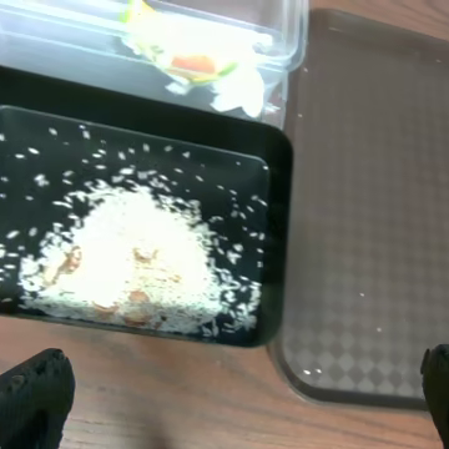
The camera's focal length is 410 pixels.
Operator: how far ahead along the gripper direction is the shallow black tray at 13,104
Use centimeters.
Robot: about 28.3 centimeters
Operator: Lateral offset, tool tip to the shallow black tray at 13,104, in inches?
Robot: left by 7.8 inches
